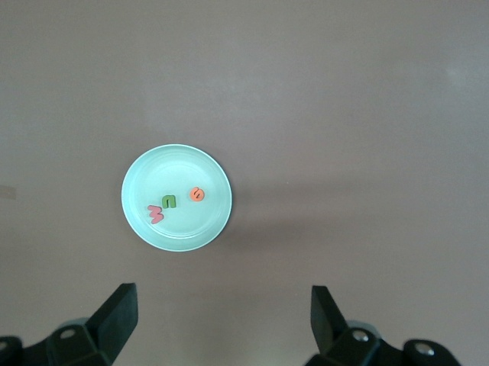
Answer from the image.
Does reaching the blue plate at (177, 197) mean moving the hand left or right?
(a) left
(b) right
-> a
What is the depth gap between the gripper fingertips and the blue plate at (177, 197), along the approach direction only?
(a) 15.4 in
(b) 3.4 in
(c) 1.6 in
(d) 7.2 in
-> a
